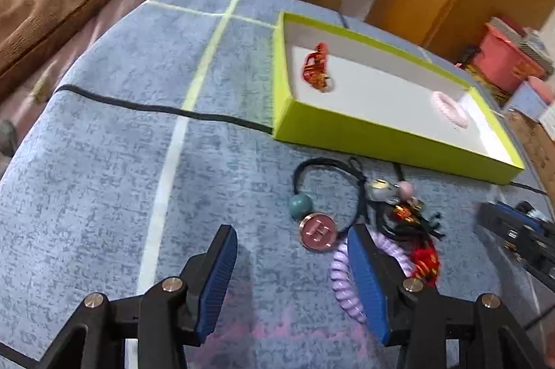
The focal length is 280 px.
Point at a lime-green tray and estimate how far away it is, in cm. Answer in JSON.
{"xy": [376, 85], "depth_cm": 26.7}
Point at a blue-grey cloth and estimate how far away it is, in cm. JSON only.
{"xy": [69, 228], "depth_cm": 9.7}
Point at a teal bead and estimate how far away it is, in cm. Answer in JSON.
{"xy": [301, 204], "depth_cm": 14.5}
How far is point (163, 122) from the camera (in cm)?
15.5
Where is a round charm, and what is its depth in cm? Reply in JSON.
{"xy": [318, 230], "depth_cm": 14.0}
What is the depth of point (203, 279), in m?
0.078
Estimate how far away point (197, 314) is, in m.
0.066
